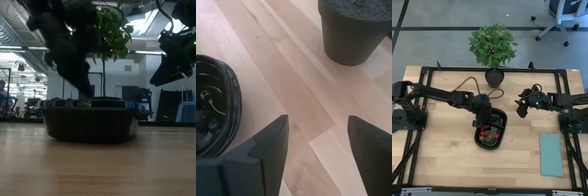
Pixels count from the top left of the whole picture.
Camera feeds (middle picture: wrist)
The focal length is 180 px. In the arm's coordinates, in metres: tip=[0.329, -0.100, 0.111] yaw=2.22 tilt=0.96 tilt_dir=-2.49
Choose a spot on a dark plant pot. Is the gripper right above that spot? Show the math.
Dark plant pot: pixel (360, 27)
Spot straight below the gripper: (313, 172)
Error right in the picture: about 0.059 m
Error up in the picture: about 0.145 m
Picture right, in the arm's axes = (cos(yaw), sin(yaw)) = (cos(2.22), sin(2.22)) = (-0.605, 0.797)
Picture up, in the arm's axes = (-sin(yaw), cos(yaw)) = (-0.797, -0.605)
Move = error right * picture right + error up * picture up = 0.059 * (-0.605, 0.797) + 0.145 * (-0.797, -0.605) = (-0.151, -0.041) m
Goal = tip + move = (0.329, -0.100) + (-0.151, -0.041) = (0.178, -0.141) m
Distance to move = sqrt((-0.151)^2 + (-0.041)^2) = 0.156 m
Lined up (within 0.02 m)? 0.156 >= 0.02, so no
